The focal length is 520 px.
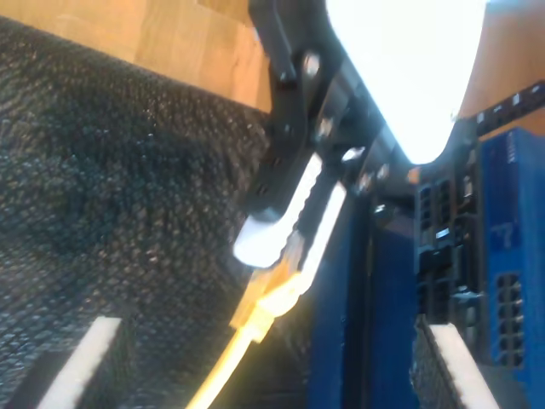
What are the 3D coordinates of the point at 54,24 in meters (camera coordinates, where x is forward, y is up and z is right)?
(0.623, 0.212, -0.268)

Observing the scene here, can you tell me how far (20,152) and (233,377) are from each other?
305 mm

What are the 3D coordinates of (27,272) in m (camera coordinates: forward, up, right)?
(0.467, -0.062, -0.224)

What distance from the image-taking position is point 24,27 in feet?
1.673

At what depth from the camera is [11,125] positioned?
0.482 metres

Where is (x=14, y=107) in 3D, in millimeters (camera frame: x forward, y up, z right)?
(486, 88, -245)

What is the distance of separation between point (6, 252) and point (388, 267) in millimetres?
460

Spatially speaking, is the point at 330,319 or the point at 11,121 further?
the point at 330,319

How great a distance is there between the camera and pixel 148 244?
52.7 cm

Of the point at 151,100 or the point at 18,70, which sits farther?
the point at 151,100

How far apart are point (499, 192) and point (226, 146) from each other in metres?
0.293

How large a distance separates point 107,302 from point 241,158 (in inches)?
8.45

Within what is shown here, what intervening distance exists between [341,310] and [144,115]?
354mm

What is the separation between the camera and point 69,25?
633 millimetres

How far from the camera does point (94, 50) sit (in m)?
0.541

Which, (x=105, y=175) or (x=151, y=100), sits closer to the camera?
(x=105, y=175)

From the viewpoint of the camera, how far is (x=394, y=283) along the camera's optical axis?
698 millimetres

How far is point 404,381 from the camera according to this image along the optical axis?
2.263 feet

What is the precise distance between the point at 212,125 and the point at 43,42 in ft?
0.612

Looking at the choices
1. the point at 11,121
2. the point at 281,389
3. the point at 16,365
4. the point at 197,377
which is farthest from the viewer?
the point at 281,389

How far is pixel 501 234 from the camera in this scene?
496 millimetres

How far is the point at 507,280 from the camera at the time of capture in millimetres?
477

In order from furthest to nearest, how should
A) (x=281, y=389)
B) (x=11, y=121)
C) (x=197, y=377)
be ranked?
(x=281, y=389), (x=197, y=377), (x=11, y=121)
